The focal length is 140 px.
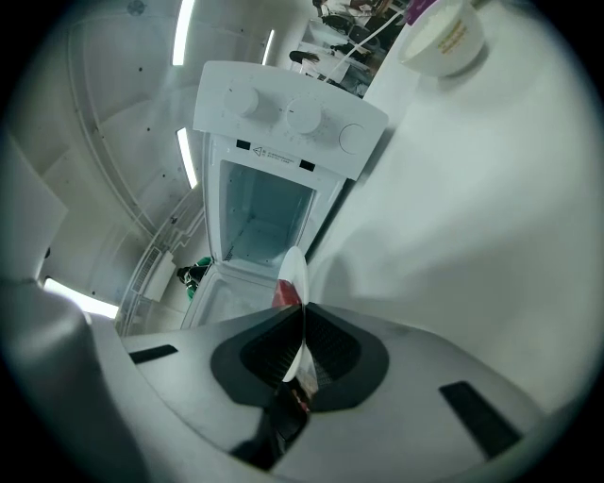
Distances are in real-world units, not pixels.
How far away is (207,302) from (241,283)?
0.322 ft

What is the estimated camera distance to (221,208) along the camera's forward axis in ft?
0.872

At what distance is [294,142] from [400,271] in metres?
0.176

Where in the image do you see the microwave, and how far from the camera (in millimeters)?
(275, 159), 199 millimeters

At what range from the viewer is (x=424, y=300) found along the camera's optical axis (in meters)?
0.074

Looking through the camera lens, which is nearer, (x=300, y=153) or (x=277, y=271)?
(x=300, y=153)

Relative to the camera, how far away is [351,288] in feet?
0.521

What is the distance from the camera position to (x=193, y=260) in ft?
8.973

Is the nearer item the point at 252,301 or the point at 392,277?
the point at 392,277

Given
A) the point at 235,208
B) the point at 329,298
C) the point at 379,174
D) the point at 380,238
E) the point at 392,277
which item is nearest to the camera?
the point at 392,277

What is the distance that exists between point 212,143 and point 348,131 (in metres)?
0.199

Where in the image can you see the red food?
(286, 294)

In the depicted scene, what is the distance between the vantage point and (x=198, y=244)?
115.27 inches

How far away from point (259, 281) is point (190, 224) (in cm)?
343.7

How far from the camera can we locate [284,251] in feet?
1.561

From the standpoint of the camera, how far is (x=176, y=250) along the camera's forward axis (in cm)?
267.6

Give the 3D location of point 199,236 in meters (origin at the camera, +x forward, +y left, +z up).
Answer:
(3.030, 2.523, -0.027)

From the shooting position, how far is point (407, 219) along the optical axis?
109 millimetres

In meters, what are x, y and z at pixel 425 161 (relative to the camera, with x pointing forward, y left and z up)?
(0.096, -0.110, 0.066)
